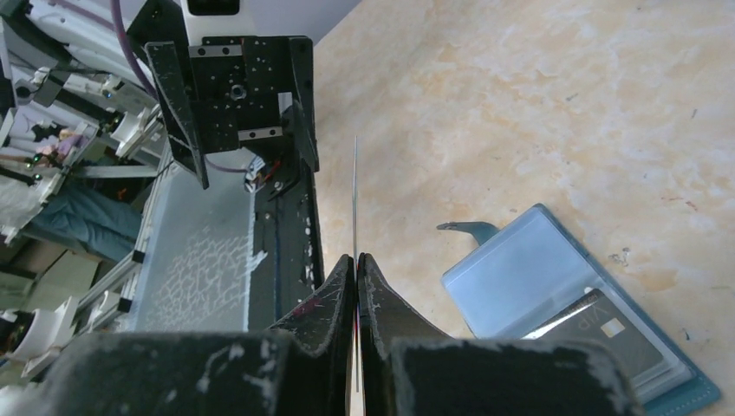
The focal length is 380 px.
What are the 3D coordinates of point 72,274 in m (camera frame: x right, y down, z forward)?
(-3.294, 0.709, 4.128)

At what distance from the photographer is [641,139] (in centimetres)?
27.9

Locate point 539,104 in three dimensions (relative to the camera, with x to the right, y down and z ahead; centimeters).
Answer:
(16.2, -10.0, 35.1)

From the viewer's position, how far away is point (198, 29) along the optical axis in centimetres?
31.7

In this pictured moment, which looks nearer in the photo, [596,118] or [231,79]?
[596,118]

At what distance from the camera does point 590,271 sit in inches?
9.95

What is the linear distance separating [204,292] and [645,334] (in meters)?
0.571

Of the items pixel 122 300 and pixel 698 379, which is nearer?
pixel 698 379

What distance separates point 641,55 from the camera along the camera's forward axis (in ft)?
1.010

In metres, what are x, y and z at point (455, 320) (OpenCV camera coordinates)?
(0.073, 0.091, 0.312)

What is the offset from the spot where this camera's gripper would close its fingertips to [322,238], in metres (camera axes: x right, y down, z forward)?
(-0.053, 0.015, 0.323)

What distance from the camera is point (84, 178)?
2.935m

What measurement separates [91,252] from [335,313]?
3.589 m

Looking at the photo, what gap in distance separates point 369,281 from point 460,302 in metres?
0.205

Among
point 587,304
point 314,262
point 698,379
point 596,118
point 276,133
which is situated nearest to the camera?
point 698,379

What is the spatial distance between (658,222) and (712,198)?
0.104 feet

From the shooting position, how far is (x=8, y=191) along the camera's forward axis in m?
2.515

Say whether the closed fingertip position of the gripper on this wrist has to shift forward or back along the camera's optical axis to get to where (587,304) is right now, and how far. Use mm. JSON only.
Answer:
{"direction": "forward", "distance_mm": 93}

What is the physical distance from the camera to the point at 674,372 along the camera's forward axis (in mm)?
199

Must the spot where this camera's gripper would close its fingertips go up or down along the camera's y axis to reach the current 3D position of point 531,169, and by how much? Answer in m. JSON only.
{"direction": "up", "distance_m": 0.057}

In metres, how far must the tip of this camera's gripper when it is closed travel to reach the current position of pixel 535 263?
0.179

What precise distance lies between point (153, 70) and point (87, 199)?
3.075 m

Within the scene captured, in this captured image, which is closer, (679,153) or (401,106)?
(679,153)

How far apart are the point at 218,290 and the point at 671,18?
2.008 feet

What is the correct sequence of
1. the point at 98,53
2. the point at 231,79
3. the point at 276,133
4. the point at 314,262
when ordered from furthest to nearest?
the point at 98,53 > the point at 314,262 > the point at 276,133 > the point at 231,79

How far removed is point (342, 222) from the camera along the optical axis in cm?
46.2

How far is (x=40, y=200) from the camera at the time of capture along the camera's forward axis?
8.334ft
